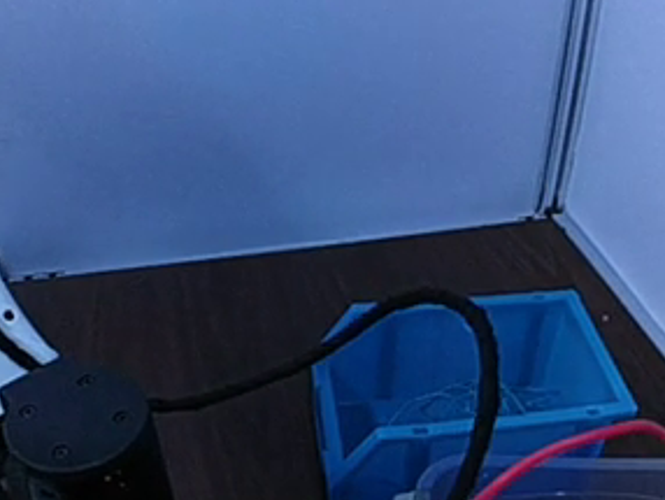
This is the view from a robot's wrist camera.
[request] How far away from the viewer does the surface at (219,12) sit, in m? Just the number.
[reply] 0.797
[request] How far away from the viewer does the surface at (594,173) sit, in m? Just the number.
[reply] 0.947
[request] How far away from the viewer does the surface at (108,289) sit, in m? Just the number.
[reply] 0.857
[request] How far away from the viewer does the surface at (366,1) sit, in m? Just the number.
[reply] 0.830
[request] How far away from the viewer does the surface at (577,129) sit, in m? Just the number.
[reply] 0.968
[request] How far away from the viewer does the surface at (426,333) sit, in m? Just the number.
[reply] 0.687
